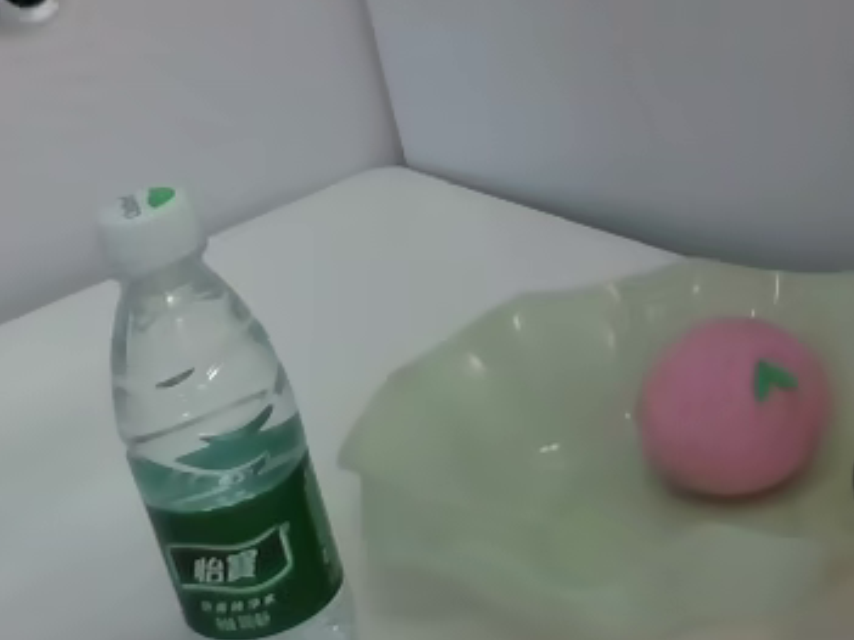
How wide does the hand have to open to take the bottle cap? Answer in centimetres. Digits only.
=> 3
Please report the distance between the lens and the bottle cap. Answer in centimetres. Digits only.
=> 45
